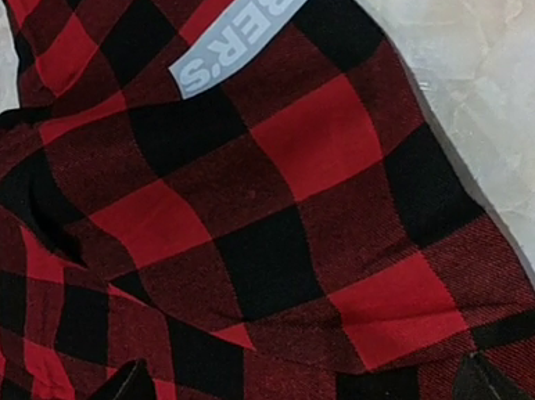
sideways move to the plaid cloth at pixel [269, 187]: Left by 0.01 m
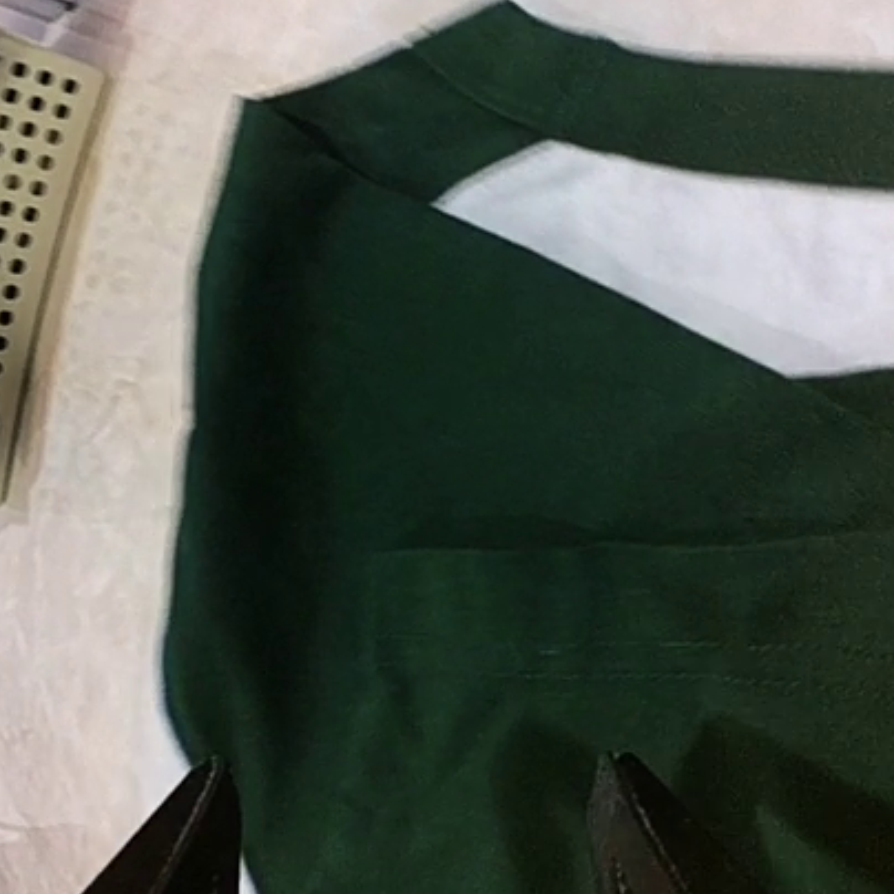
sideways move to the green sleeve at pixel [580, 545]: Right by 0.03 m
